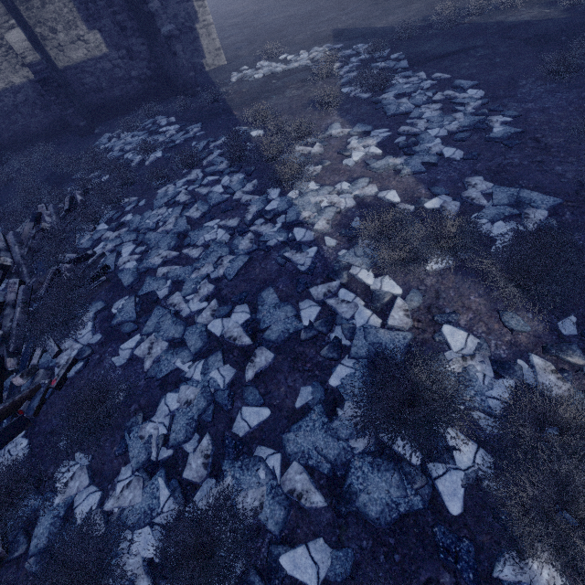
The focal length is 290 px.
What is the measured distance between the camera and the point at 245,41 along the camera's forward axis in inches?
703

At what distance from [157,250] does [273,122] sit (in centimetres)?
515

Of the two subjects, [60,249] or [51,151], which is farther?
[51,151]

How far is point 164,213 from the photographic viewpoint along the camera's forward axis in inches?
283

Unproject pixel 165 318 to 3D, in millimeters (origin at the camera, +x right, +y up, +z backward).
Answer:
(-2152, -443, -4973)

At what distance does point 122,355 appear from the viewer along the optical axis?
4.73 meters

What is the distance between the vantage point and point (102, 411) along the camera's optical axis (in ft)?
12.2

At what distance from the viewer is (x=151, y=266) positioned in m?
5.99

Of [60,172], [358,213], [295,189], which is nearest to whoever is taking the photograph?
[358,213]

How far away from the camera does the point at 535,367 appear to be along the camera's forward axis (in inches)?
127

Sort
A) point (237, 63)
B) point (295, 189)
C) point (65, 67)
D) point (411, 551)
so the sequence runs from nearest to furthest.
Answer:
point (411, 551), point (295, 189), point (65, 67), point (237, 63)

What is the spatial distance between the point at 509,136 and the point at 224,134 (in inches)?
308

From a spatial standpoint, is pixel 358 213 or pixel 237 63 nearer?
pixel 358 213

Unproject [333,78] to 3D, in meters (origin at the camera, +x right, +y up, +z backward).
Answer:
(1.46, 7.70, -10.51)

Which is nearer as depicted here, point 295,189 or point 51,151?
point 295,189

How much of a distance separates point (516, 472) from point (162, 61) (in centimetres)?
1704

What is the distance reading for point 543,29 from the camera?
8.93 metres

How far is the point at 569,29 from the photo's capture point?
28.0 feet

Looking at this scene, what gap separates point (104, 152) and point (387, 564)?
13.7m

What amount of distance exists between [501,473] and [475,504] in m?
0.37

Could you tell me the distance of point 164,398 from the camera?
4.06m

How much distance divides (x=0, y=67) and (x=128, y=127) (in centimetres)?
580

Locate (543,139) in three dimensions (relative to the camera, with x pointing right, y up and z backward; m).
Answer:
(4.93, 3.01, -5.74)
